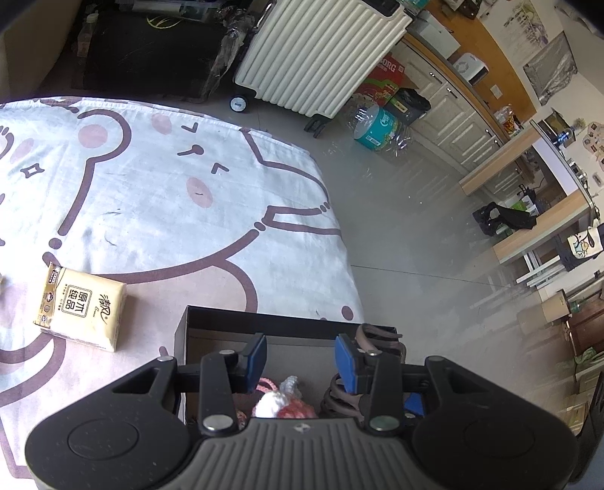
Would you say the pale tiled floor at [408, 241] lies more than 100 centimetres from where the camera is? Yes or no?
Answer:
No.
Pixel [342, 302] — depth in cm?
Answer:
34.4
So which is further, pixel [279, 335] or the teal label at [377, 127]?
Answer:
teal label at [377, 127]
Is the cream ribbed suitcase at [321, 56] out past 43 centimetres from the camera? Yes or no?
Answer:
Yes.
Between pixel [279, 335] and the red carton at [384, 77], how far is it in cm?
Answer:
117.5
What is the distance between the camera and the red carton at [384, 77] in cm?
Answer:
92.6
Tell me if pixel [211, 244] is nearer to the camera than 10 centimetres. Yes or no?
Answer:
No.
